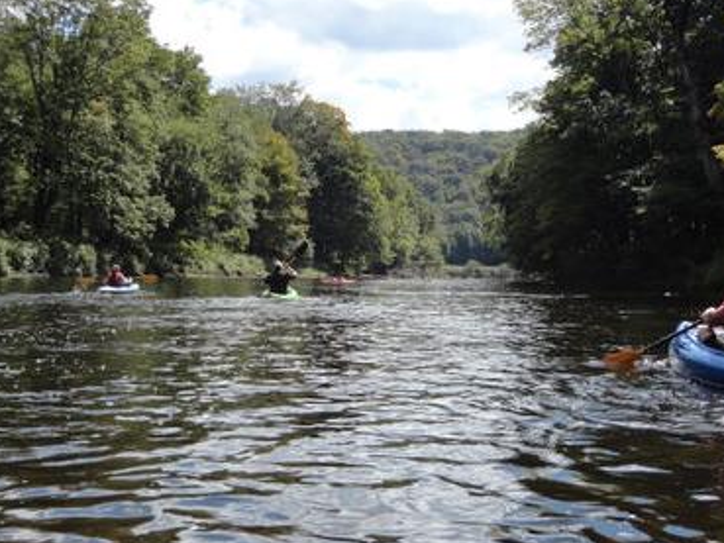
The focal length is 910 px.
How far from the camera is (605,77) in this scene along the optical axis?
36935mm

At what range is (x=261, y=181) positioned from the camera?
66.1m

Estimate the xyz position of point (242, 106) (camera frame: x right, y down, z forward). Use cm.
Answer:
(-910, -1248, 6995)

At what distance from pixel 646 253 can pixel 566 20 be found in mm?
11307

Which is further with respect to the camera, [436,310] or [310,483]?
[436,310]

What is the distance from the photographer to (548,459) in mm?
5920

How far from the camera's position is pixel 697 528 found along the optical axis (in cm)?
449

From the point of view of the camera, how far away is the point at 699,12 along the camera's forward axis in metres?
32.4

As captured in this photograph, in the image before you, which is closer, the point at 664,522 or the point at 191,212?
the point at 664,522

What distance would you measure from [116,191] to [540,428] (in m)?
43.3

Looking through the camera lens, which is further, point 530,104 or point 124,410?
point 530,104

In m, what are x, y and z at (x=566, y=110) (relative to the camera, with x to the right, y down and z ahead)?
(8.18, -6.43, 36.90)

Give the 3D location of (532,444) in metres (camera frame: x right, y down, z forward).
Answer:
(1.20, 1.22, 6.36)

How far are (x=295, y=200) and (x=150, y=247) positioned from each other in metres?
21.6

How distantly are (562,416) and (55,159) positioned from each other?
44418 millimetres

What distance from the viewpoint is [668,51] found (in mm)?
33853

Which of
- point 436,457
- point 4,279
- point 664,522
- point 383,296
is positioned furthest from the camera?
point 4,279

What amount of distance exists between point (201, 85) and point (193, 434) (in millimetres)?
58659

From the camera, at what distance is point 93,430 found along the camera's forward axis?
672cm

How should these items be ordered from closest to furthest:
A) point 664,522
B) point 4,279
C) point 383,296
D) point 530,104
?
1. point 664,522
2. point 383,296
3. point 4,279
4. point 530,104

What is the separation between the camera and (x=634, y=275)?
35.0 m

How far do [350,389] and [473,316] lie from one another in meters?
10.2

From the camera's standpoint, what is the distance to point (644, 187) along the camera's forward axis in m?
31.8
